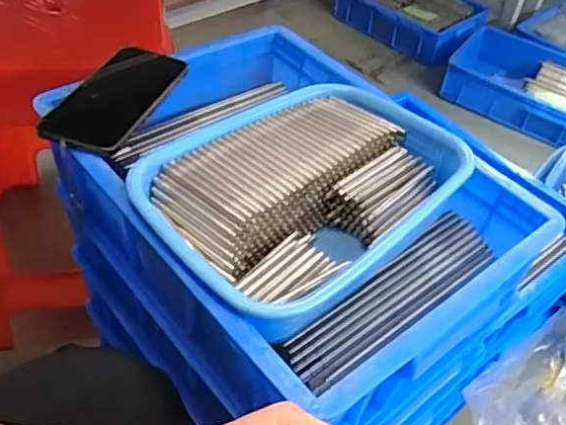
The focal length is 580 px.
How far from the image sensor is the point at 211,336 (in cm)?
50.9

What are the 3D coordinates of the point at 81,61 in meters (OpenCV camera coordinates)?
(-0.229, -0.171, 0.666)

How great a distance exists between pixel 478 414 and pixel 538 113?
2.968 ft

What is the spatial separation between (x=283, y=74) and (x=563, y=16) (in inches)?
57.44

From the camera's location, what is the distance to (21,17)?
2.453 feet

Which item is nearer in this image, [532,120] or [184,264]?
[184,264]

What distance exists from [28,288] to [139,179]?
0.46 m

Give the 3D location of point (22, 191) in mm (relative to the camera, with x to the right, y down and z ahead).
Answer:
(-517, -42, 1164)

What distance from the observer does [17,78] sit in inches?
25.84

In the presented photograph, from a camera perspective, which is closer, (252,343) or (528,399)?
(252,343)

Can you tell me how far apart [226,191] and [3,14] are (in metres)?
0.47

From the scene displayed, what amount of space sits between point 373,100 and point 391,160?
8.2cm

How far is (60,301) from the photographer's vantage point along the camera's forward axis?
854 millimetres

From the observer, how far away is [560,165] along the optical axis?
1006mm

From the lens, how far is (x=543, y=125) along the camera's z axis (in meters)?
1.45

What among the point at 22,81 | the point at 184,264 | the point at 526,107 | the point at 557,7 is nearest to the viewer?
the point at 184,264

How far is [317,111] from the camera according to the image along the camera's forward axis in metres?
0.59

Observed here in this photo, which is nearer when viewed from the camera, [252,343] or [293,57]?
[252,343]

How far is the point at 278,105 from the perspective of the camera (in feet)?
1.92

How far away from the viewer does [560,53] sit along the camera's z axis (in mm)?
1600

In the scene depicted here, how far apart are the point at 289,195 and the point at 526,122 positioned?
117.2cm

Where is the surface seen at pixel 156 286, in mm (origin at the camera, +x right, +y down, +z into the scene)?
(-114, 67, 526)

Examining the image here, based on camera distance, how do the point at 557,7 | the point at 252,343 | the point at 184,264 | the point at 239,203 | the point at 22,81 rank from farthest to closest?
the point at 557,7 → the point at 22,81 → the point at 239,203 → the point at 184,264 → the point at 252,343
